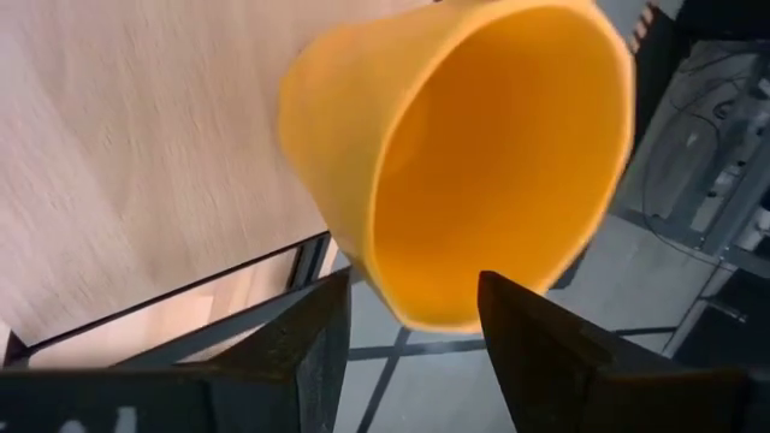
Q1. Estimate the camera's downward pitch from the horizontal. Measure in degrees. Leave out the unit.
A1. 49

